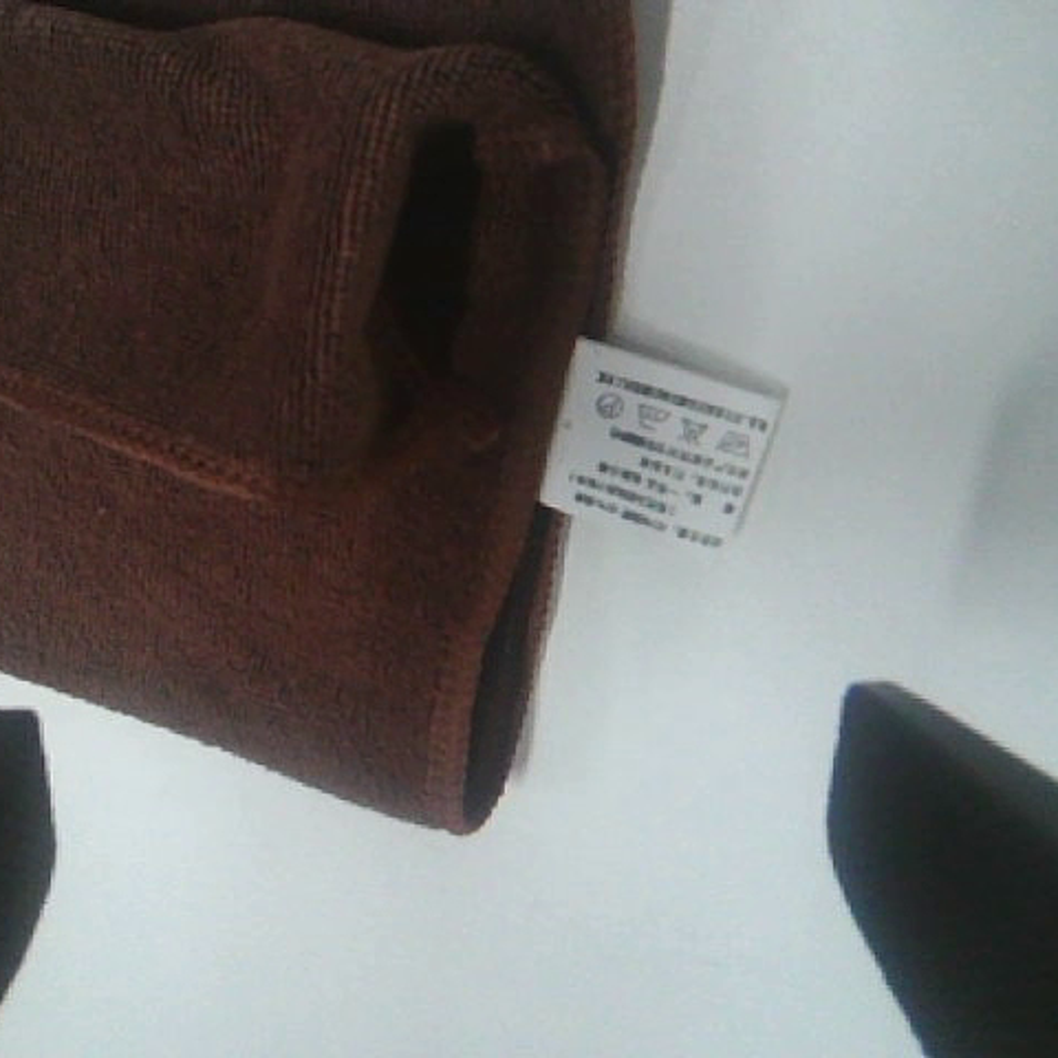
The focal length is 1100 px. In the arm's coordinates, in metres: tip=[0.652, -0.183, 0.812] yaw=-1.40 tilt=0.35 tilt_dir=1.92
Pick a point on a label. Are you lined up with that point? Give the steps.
Label: pixel (660, 446)
Going straight down, the gripper lands at: (542, 560)
Error right in the image ≈ 0.016 m
Error up in the image ≈ 0.020 m
Image right, in the arm's axes = (cos(yaw), sin(yaw)) = (cos(-1.40), sin(-1.40)) = (0.170, -0.985)
Image up, in the arm's axes = (-sin(yaw), cos(yaw)) = (0.985, 0.170)
Move = error right × image right + error up × image up = 0.016 × (0.170, -0.985) + 0.020 × (0.985, 0.170) = (0.022, -0.012) m
New position = tip + move = (0.652, -0.183) + (0.022, -0.012) = (0.674, -0.195) m
Distance to move = √(0.022² + (-0.012)²) = 0.025 m
Lined up (within 0.02 m)? 0.025 ≥ 0.02, so no
